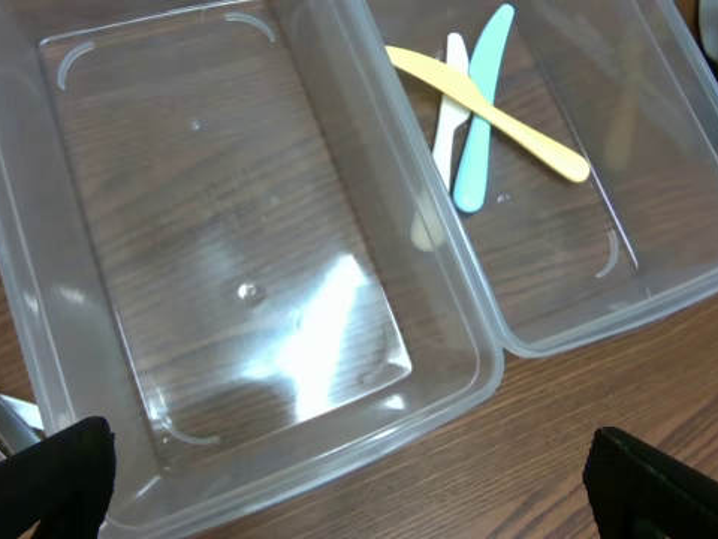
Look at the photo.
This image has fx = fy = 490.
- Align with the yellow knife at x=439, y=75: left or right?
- Right
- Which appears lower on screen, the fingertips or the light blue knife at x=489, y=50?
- The fingertips
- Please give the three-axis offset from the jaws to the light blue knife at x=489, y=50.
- 10.1cm to the right, 6.1cm up, 33.0cm forward
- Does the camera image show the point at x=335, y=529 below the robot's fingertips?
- Yes
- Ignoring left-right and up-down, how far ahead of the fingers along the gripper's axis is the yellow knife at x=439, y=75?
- Approximately 30.2cm
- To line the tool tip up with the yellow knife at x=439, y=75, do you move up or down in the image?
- Up
